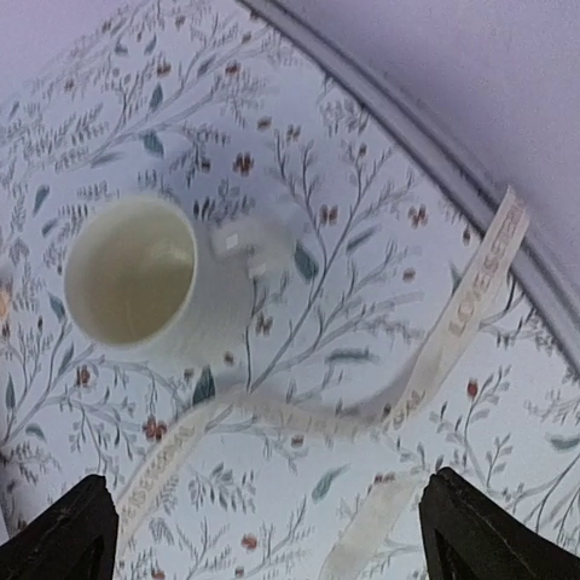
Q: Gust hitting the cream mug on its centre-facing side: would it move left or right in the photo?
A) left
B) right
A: A)
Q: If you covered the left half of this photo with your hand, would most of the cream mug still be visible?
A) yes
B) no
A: B)
